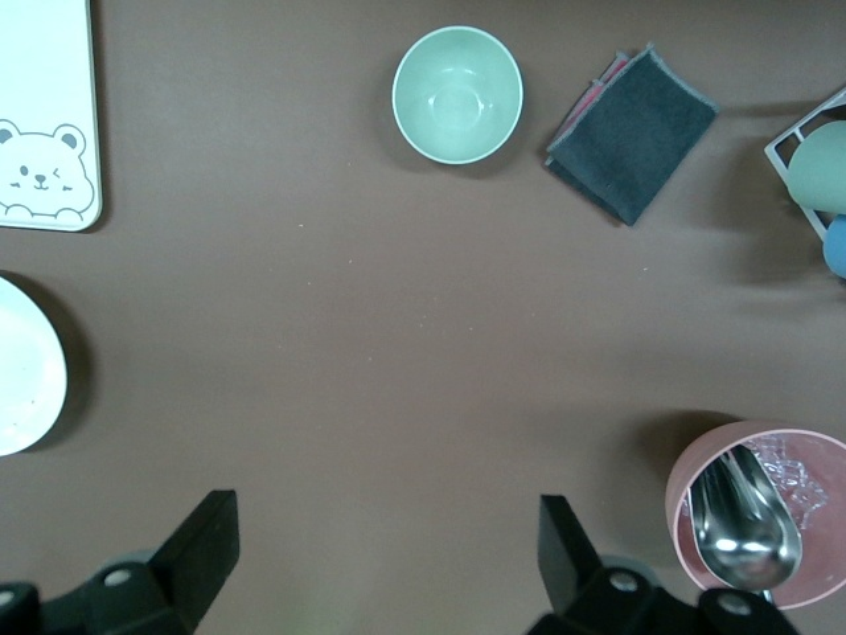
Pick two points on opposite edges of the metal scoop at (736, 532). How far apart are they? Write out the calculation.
Physical size ≈ 10.2 cm
Endpoints: (700, 556), (784, 503)
Apparent size = √((784 - 700)² + (556 - 503)²) = 99 px
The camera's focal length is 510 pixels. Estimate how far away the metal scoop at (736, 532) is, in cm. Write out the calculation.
Distance = focal length × physical size / apparent size = 510 × 10.2 / 99 = 52.5 cm
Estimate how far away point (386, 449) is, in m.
0.602
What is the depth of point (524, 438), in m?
0.592
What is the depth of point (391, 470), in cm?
60.7
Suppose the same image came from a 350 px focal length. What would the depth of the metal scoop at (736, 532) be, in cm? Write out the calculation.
Distance = focal length × physical size / apparent size = 350 × 10.2 / 99 = 36.1 cm
